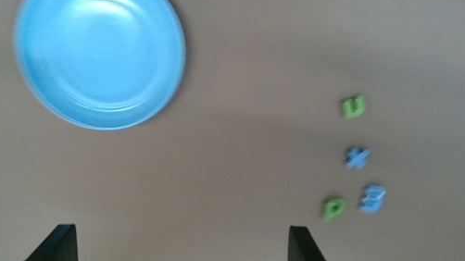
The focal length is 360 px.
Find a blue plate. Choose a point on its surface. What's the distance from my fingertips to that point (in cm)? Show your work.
Where the fingertips would meet: at (182, 246), depth ≈ 16.4 cm
Blue plate: at (100, 43), depth ≈ 44.5 cm
Forward = object depth − fingertip depth = 44.5 − 16.4 = 28.1 cm
Right of the fingertips ≈ -11.9 cm
Down from the fingertips ≈ -14.5 cm
Distance = √(forward² + right² + down²) = √(28.1² + (-11.9)² + (-14.5)²) = 33.8 cm
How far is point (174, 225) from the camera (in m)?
0.524
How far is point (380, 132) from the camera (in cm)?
47.4
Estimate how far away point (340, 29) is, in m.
0.435
